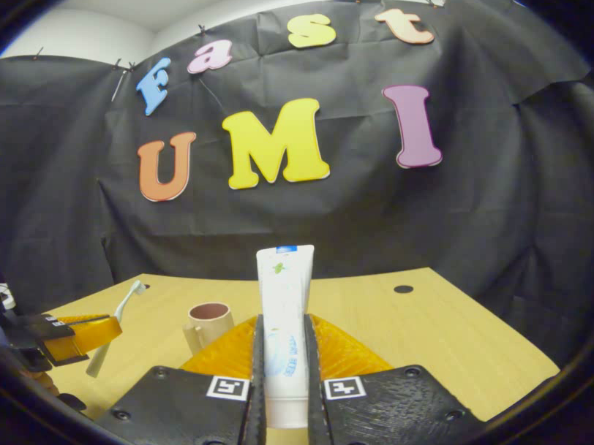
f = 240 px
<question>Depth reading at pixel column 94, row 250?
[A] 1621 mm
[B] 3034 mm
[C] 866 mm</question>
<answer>C</answer>
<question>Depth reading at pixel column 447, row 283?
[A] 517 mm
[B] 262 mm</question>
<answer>A</answer>
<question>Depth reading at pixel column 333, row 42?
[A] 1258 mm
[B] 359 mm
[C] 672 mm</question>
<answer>C</answer>
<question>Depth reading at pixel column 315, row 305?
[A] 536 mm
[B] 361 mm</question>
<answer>A</answer>
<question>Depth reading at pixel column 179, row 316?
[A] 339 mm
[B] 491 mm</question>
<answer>B</answer>
